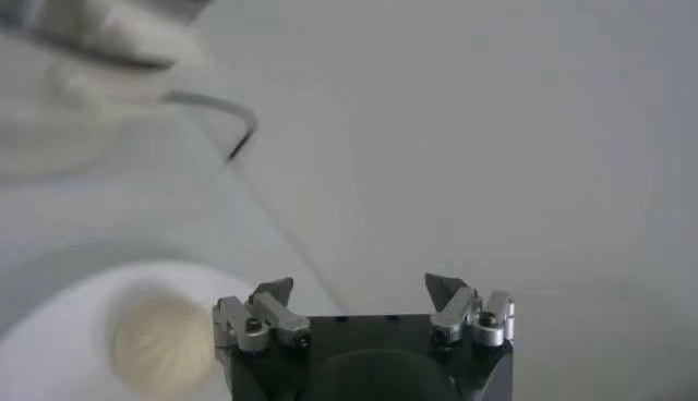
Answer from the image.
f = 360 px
Prompt: Along the viewing direction, how far away is point (x=363, y=56)? Roughly is fine. Tell me briefly.
Response: Looks like 19 inches.

Prompt: Guess how far point (x=211, y=225) is from the lens. Roughly is fine. Tell me briefly.
Response: 19 inches or so.

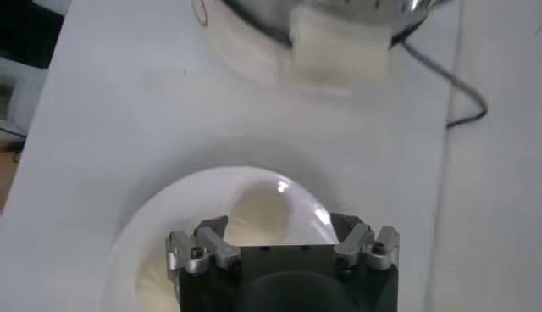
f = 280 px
Prompt: Along the viewing direction, how far away is point (x=506, y=114)? Roughly is fine. Tell me briefly.
Response: Looks like 20 inches.

Prompt: Guess how far point (x=467, y=67) is from the lens. Roughly is fine. Tell me briefly.
Response: 20 inches or so.

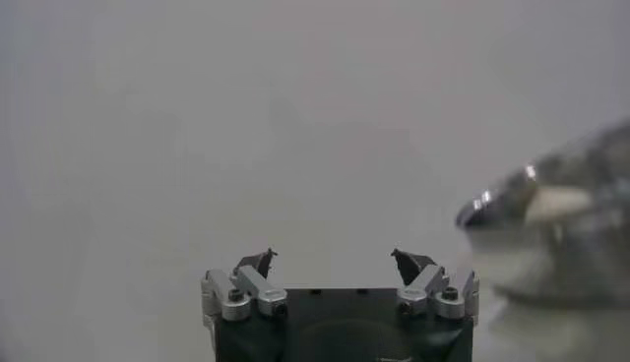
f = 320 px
Prompt: Along the viewing direction, how far away is point (x=210, y=38)? Roughly is fine. Tell me briefly.
Response: Looks like 24 inches.

Prompt: Guess how far point (x=531, y=79) is from the lens. Roughly is fine. Tell me briefly.
Response: 23 inches or so.

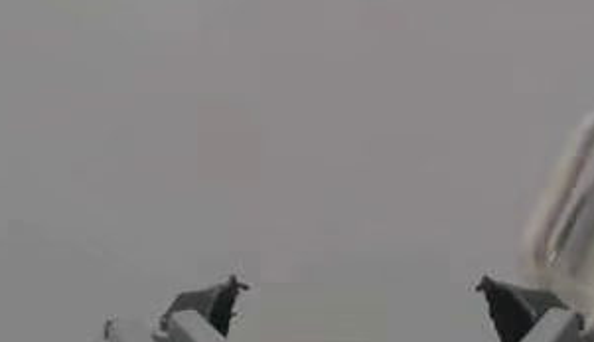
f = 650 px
Prompt: Along the viewing direction, how far away is point (x=81, y=87)? Roughly is fine. Tell me briefly.
Response: Looks like 23 inches.

Prompt: Guess how far point (x=458, y=244) is from the lens. Roughly is fine. Tell me briefly.
Response: 23 inches or so.

